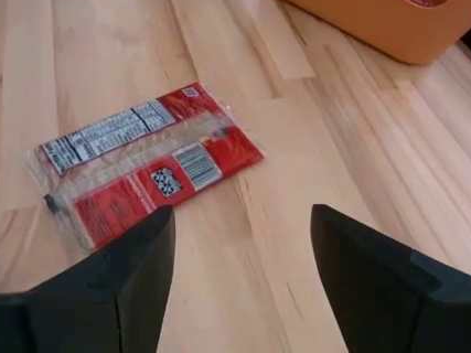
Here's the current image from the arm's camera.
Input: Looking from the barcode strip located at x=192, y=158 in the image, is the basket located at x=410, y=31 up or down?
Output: up
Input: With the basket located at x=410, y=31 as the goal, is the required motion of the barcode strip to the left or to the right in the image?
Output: right
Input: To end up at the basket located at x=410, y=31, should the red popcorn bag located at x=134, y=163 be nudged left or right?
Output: right
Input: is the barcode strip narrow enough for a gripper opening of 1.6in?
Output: Yes.
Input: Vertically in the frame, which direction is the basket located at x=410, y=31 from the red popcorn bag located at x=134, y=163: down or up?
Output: up
